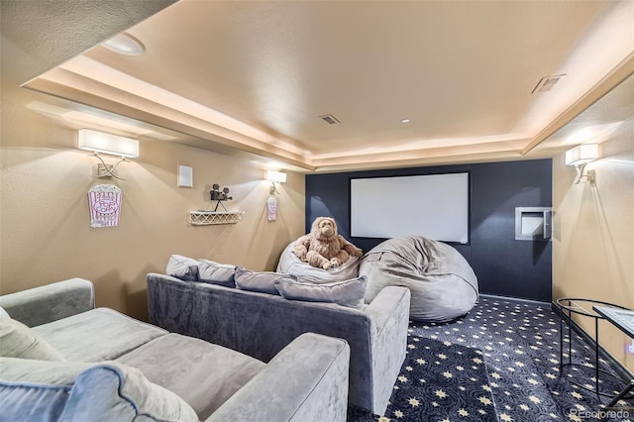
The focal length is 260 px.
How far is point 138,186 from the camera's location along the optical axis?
2.66 meters

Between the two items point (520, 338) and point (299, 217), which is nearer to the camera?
point (520, 338)

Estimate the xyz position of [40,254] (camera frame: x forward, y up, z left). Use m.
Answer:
(2.02, -0.34, 2.15)

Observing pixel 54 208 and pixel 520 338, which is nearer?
pixel 54 208

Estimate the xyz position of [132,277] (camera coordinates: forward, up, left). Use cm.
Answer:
(262, -67, 186)

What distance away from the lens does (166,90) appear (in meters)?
2.39

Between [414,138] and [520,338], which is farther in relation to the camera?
[414,138]

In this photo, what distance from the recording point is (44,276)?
2049 millimetres

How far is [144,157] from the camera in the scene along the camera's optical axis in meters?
2.73

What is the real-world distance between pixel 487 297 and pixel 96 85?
211 inches

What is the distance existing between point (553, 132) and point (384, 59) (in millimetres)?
1989

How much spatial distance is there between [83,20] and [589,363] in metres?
4.18

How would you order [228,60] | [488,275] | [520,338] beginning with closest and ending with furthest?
1. [228,60]
2. [520,338]
3. [488,275]

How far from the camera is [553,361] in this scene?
2.31 metres

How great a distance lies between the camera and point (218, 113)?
295 centimetres

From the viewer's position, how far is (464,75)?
2.06 m

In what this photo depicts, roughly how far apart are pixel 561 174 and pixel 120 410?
477cm

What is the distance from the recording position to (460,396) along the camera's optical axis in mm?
1890

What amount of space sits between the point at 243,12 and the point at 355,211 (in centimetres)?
414

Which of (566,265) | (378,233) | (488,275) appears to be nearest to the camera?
(566,265)

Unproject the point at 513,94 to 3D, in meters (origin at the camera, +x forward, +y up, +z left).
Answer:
(2.38, 1.06, -1.80)

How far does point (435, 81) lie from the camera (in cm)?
217

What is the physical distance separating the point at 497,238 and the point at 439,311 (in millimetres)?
1878
